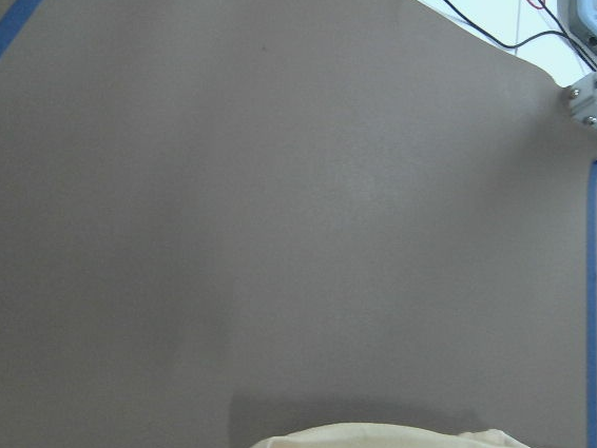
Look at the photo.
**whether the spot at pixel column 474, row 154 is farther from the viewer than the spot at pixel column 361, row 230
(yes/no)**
yes

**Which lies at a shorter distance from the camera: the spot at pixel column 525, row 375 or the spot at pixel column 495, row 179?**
the spot at pixel column 525, row 375

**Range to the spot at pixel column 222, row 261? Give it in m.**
0.248m

